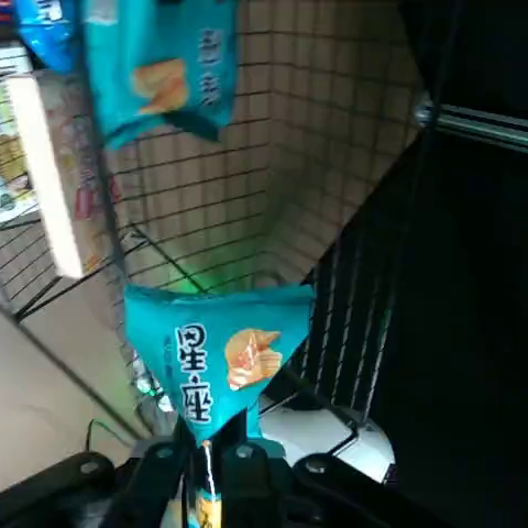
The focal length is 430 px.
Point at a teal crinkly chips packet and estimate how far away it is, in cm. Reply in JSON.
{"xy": [212, 349], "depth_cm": 11.7}
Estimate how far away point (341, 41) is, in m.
0.658
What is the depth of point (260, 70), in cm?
59.7
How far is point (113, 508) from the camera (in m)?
0.081
